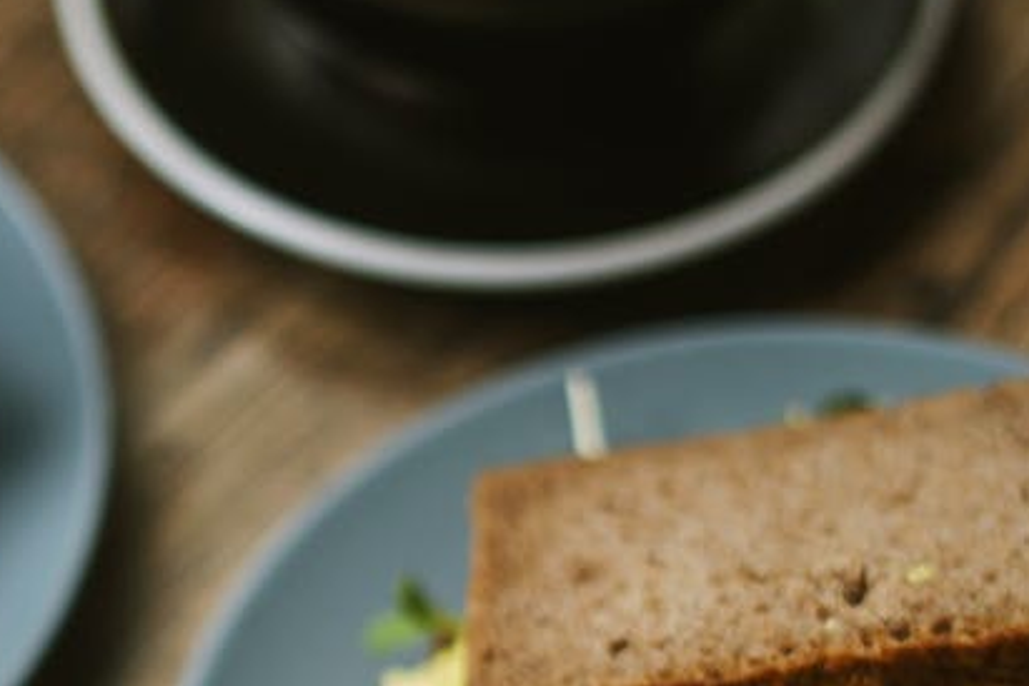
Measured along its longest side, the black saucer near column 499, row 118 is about 0.149 m.
